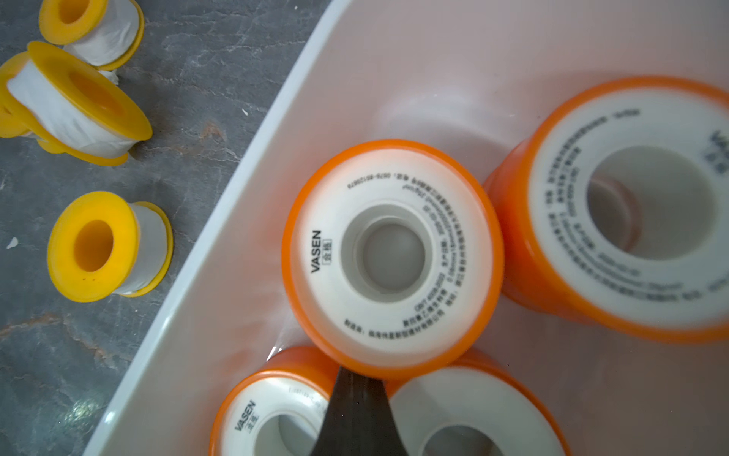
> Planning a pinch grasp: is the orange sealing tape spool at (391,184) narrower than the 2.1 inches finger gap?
no
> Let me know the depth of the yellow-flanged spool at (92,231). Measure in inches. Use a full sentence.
As far as I can tell, the yellow-flanged spool at (92,231) is 5.9 inches from the camera.
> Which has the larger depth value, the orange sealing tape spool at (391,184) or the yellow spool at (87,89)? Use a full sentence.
Between the orange sealing tape spool at (391,184) and the yellow spool at (87,89), the one lying at greater depth is the yellow spool.
